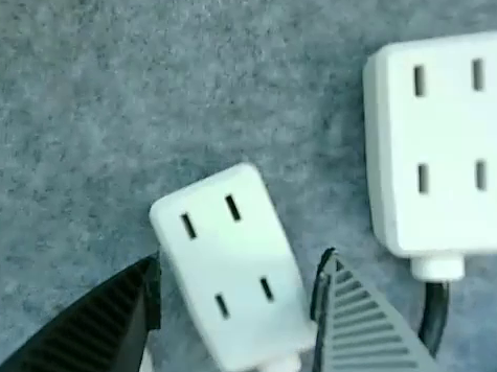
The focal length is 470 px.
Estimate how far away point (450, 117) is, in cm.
10.9
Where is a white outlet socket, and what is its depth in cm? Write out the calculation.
Location: (217, 236)
Edges: (187, 306), (294, 260)
Span in the image = √((294 − 187)² + (306 − 260)²) = 116 px
Real span ≈ 3.1 cm
Distance = focal length × real span ÷ span in the image = 470 × 3.1 ÷ 116 = 12.6 cm
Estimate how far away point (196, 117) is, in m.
0.135
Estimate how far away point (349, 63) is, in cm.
12.7
